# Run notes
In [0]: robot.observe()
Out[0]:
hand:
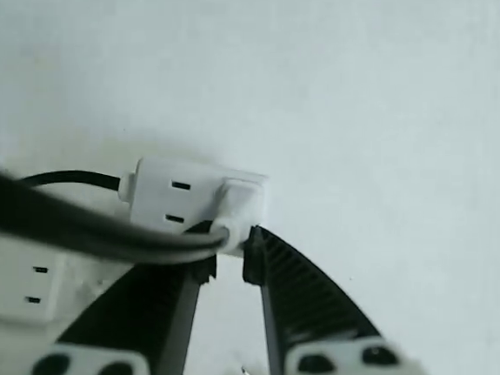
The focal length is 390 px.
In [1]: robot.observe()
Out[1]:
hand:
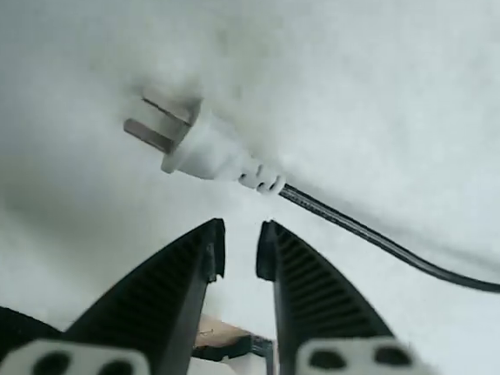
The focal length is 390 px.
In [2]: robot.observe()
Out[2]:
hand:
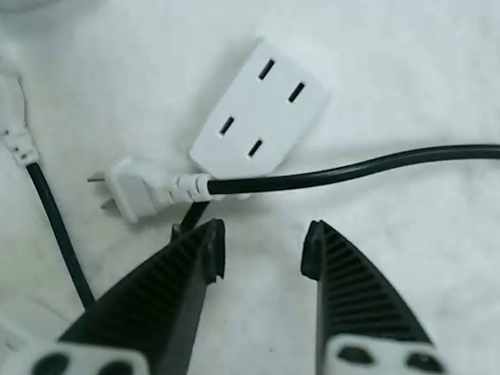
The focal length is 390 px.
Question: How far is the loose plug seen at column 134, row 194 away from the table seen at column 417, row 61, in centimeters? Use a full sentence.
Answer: A straight line from the loose plug seen at column 134, row 194 to the table seen at column 417, row 61 would be 11.8 cm long.

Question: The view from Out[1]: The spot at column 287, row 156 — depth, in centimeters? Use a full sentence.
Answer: Looking through the camera, the spot at column 287, row 156 is about 14.4 cm away.

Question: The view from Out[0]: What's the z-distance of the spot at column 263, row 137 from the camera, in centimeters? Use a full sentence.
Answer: The photo places the spot at column 263, row 137 at a depth of 21.0 cm.

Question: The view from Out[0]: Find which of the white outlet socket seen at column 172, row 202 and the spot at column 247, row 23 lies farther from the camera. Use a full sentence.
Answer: In terms of distance to the camera, between the white outlet socket seen at column 172, row 202 and the spot at column 247, row 23 the larger belongs to the spot at column 247, row 23.

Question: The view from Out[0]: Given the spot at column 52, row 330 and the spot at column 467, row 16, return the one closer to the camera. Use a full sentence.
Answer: Checking the spot at column 52, row 330 against the spot at column 467, row 16, the one with less depth is the spot at column 52, row 330.

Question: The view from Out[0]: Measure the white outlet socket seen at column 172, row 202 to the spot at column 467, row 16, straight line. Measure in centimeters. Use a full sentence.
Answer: The segment joining the white outlet socket seen at column 172, row 202 and the spot at column 467, row 16 has a length of 19.9 cm.

